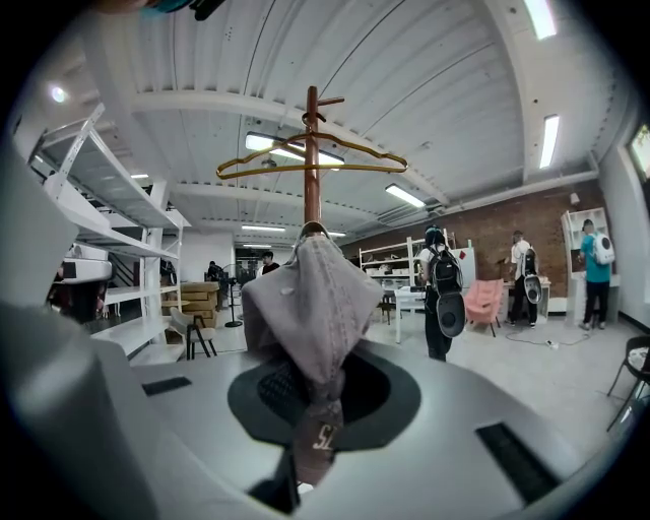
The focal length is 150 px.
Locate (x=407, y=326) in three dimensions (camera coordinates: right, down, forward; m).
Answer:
(1.594, 1.333, 2.746)

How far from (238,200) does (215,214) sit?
124.7cm

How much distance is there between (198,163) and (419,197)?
4634mm

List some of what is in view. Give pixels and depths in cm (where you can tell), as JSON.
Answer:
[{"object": "rack pole", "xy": [312, 153], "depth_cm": 30.7}, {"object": "cap", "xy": [320, 438]}]

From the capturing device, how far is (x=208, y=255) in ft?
15.487

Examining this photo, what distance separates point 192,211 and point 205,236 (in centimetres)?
154.7

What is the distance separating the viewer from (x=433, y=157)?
6.297 ft

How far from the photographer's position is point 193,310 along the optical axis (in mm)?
2383

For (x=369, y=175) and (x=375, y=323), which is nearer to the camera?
(x=369, y=175)

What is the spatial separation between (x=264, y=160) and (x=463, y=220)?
4219 mm

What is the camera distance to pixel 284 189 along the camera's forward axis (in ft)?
9.826

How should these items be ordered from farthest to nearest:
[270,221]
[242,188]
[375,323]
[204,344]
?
1. [270,221]
2. [375,323]
3. [242,188]
4. [204,344]

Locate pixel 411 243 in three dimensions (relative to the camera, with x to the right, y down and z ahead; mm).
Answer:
(2124, -433, 3615)

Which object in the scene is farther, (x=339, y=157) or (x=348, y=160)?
(x=348, y=160)

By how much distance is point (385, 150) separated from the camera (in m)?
1.921

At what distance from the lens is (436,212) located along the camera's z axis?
3.298 metres

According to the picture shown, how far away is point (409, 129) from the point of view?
146.9 centimetres

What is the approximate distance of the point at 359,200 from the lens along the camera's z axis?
143.68 inches
